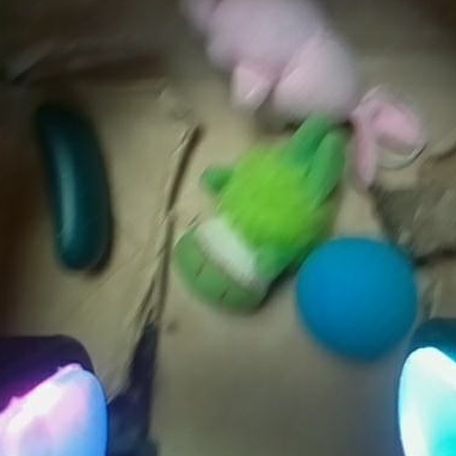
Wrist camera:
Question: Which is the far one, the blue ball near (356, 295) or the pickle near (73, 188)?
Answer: pickle

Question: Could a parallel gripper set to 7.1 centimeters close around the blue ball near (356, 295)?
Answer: Yes

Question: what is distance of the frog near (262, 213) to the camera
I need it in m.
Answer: 0.135

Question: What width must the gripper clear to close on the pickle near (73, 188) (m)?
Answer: 0.025

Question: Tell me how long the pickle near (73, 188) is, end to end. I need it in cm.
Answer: 7.3

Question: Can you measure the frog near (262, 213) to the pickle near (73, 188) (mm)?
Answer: 79

